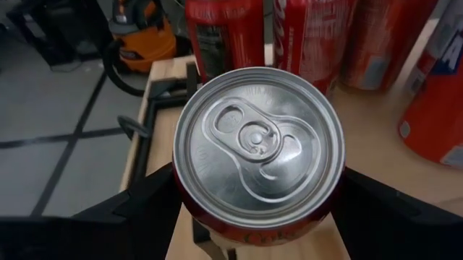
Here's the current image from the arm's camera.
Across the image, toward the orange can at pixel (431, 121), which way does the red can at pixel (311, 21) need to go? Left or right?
right
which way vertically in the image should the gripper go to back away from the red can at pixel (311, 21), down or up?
down
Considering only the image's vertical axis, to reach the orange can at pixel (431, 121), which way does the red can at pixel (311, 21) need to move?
down
